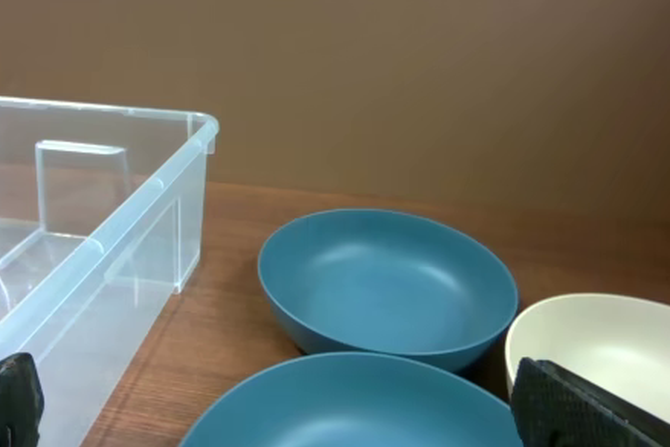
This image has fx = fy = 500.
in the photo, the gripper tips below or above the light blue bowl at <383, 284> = below
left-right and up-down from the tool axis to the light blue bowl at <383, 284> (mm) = 83 to the right, then 185 down
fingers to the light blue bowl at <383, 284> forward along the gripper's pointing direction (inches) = 11.9
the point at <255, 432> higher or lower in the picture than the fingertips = lower
